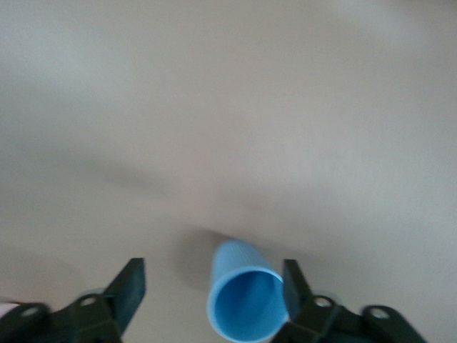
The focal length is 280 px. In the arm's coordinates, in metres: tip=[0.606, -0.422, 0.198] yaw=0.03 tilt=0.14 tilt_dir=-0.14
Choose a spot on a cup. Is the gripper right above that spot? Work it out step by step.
Cup: at (246, 311)
Going straight down, the gripper lands at: (202, 207)
Offset right in the image ≈ 0.044 m
Offset up in the image ≈ -0.106 m
Image right, in the arm's axes = (cos(yaw), sin(yaw)) = (cos(0.03), sin(0.03)) = (1.000, 0.030)
Image up, in the arm's axes = (-sin(yaw), cos(yaw)) = (-0.030, 1.000)
Move = offset right × image right + offset up × image up = 0.044 × (1.000, 0.030) + (-0.106) × (-0.030, 1.000) = (0.047, -0.105) m
New position = tip + move = (0.606, -0.422) + (0.047, -0.105) = (0.653, -0.527) m
Distance to move = √(0.047² + (-0.105)²) = 0.115 m
Lined up (within 0.02 m)? 0.115 ≥ 0.02, so no
